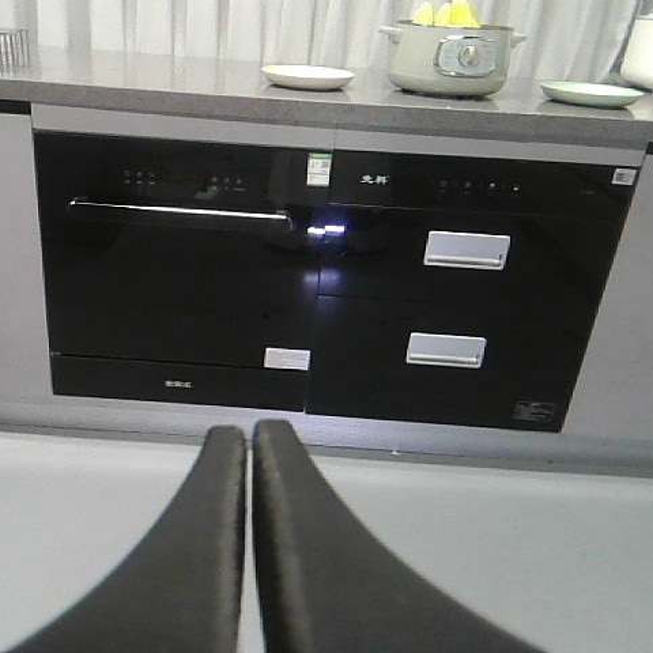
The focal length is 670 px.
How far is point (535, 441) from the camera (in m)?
1.569
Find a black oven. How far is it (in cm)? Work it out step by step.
Position in the image: (358, 285)
Edge pixels: (44, 264), (599, 299)
Span in pixels = √((599 - 44)² + (299 - 264)²) = 556 px
Physical span ≈ 115.4 cm
Distance = focal length × physical span / span in pixels = 670 × 115.4 / 556 = 139.1 cm
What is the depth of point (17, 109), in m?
1.286
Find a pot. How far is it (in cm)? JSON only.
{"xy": [442, 60], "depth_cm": 130.2}
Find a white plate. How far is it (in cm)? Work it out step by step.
Position in the image: (312, 78)
Edge pixels: (265, 77), (353, 77)
Span in pixels = 353 - 265 = 88 px
Physical span ≈ 17.8 cm
Distance = focal length × physical span / span in pixels = 670 × 17.8 / 88 = 135.5 cm
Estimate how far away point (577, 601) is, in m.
1.238
